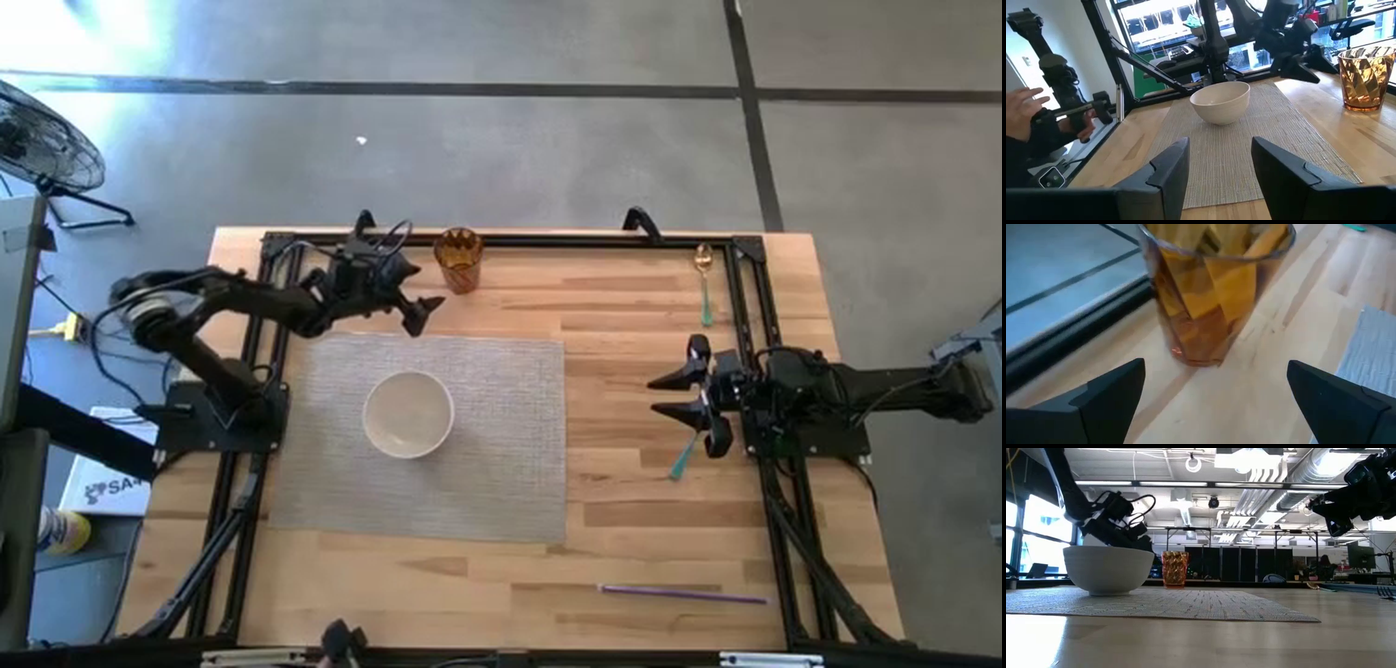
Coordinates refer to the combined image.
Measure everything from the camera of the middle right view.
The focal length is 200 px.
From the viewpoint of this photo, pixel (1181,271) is 0.097 m away.
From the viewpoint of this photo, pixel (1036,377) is 0.169 m away.
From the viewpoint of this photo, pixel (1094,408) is 0.064 m away.
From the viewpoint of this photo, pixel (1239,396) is 0.175 m away.
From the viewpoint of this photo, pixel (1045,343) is 0.174 m away.
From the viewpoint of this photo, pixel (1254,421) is 0.162 m away.
